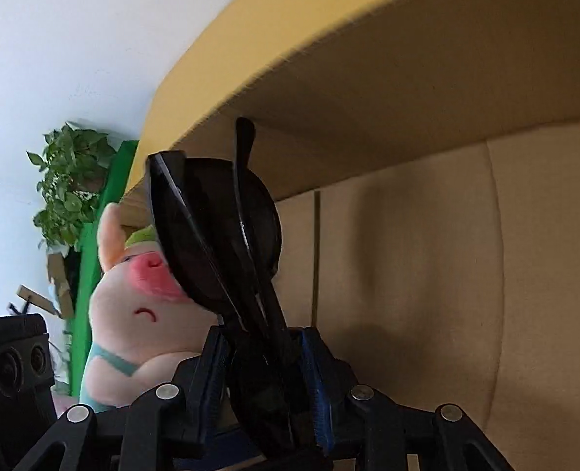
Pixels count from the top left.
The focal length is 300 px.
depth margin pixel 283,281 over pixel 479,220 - 7.0 cm
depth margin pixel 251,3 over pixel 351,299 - 23.7 cm
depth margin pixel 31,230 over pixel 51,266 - 43.6 cm
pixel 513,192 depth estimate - 9.1 cm
